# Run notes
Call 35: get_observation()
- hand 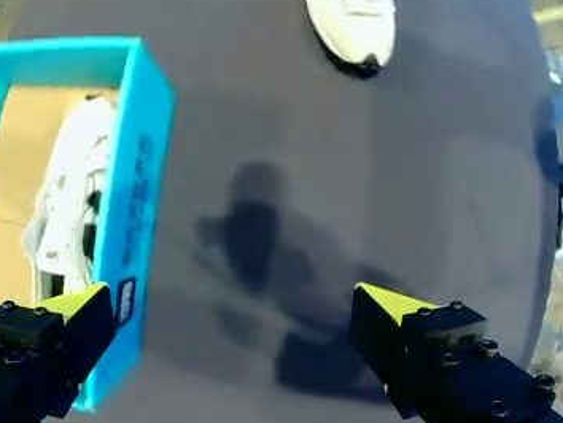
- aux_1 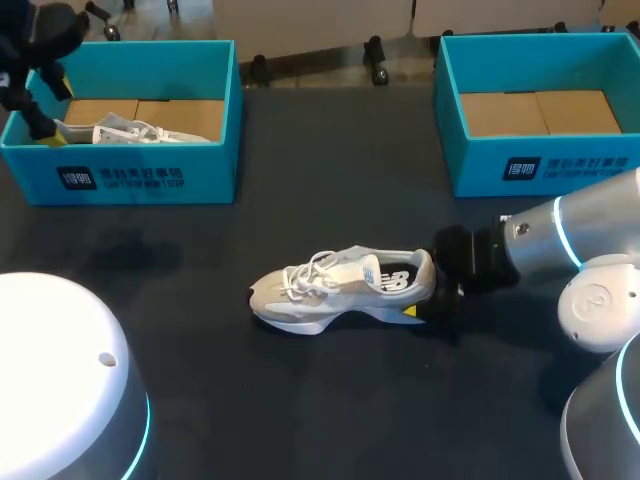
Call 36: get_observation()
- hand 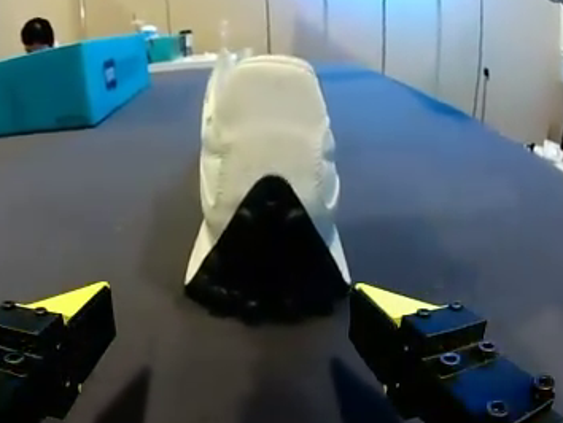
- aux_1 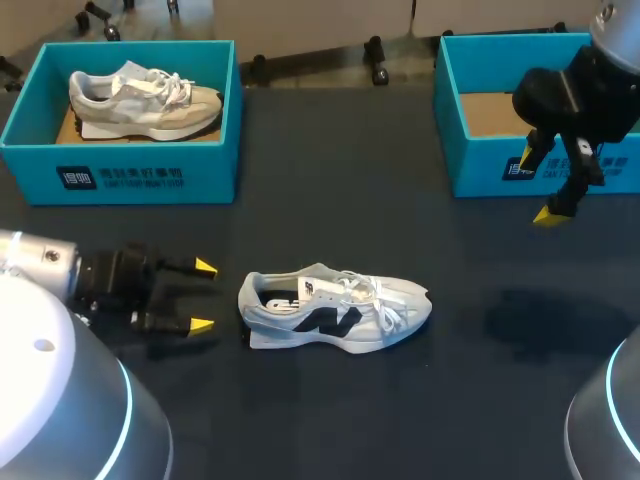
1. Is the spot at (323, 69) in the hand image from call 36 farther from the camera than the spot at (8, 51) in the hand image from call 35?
yes
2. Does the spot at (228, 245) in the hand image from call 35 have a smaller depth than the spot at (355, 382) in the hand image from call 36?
no
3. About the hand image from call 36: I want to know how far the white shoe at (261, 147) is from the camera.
12.9 cm
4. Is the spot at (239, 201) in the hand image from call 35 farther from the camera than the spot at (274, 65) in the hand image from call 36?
yes
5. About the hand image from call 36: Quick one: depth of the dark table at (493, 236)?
22.6 cm
